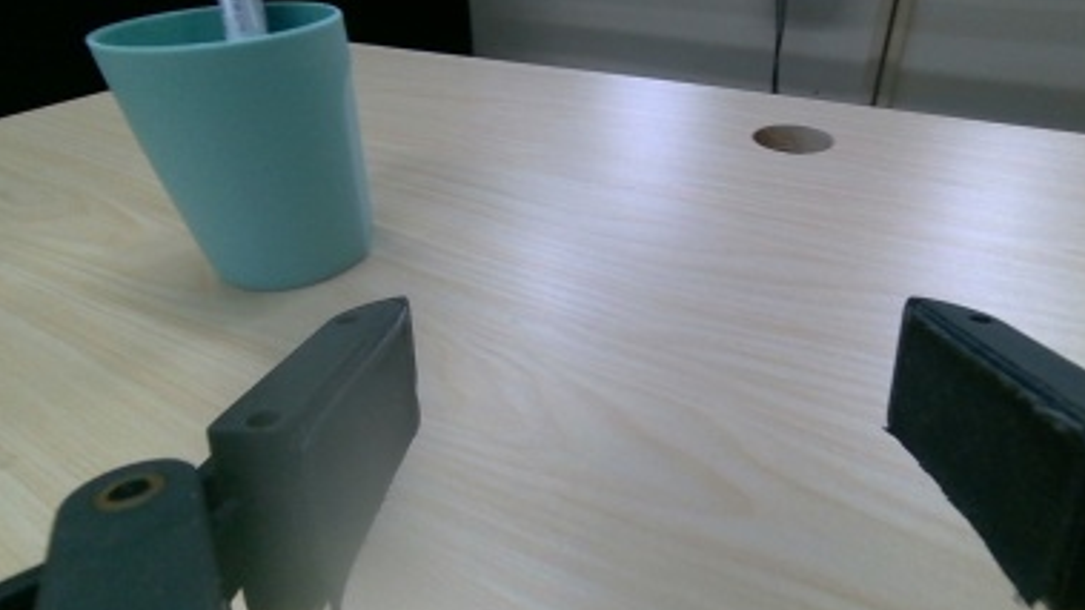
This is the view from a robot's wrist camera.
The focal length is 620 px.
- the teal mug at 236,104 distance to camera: 20.9 cm.
